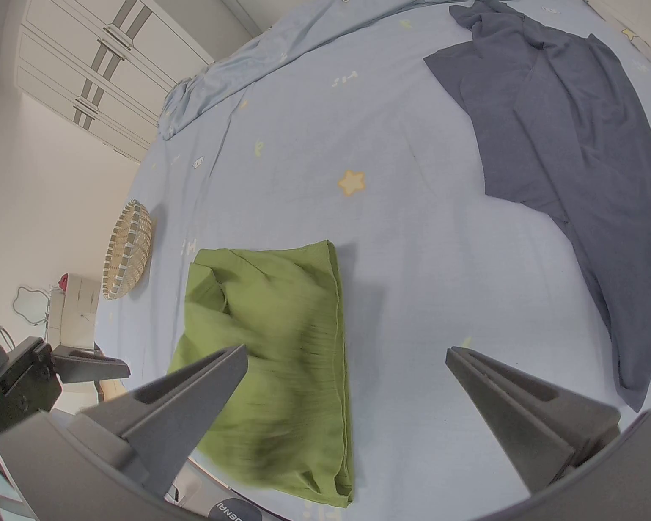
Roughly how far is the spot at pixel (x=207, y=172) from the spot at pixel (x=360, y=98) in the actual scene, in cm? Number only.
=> 36.1
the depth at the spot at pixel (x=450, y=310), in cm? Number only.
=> 17.0
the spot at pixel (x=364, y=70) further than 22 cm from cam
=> Yes.
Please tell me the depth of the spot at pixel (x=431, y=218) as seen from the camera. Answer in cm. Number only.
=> 19.6
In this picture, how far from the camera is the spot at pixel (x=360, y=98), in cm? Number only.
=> 28.6
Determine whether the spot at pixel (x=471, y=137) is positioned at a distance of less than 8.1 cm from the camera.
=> No.
